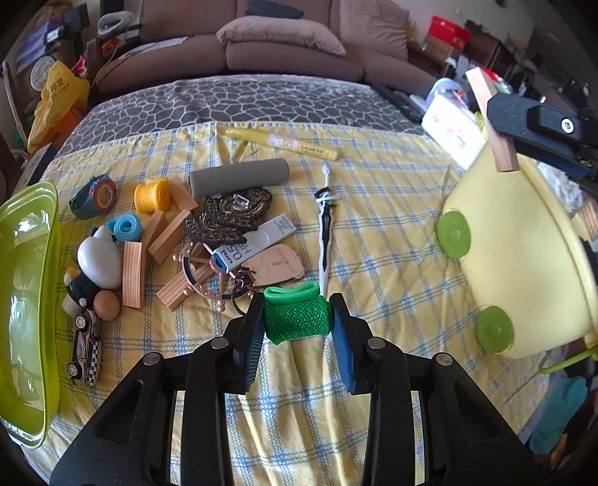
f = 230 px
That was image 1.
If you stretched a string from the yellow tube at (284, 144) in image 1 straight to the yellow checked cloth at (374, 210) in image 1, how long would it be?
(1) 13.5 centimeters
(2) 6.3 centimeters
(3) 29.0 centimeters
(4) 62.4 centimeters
1
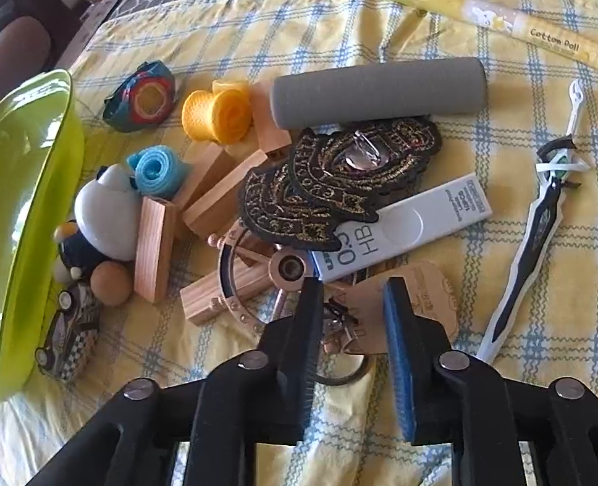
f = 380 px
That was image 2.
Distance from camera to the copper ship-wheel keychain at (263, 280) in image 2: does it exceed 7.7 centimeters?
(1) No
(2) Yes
2
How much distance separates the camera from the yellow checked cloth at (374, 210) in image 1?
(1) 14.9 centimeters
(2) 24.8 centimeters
2
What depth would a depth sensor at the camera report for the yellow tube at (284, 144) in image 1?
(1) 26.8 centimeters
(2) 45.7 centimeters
1
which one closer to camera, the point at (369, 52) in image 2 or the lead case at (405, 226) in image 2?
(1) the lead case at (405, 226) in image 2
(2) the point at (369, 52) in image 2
1
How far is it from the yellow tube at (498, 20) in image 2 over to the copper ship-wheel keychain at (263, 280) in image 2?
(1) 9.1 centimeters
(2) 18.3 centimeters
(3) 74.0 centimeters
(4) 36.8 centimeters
2
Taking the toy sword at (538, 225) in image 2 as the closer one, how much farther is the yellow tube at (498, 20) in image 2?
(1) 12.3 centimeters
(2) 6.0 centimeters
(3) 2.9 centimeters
3
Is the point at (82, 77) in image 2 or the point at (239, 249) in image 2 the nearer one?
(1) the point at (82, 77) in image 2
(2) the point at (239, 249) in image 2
2
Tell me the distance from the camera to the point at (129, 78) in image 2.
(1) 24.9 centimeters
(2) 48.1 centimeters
1
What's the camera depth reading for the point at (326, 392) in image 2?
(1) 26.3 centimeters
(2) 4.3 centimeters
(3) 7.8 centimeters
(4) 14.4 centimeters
4
